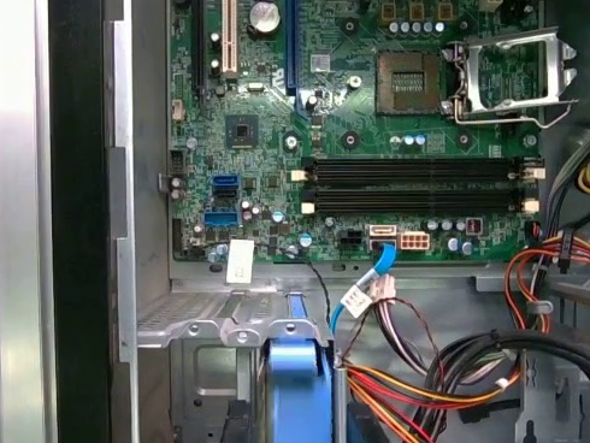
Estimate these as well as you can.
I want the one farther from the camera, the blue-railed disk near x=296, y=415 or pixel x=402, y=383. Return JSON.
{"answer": "pixel x=402, y=383"}

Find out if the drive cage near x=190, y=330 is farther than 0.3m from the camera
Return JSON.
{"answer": false}

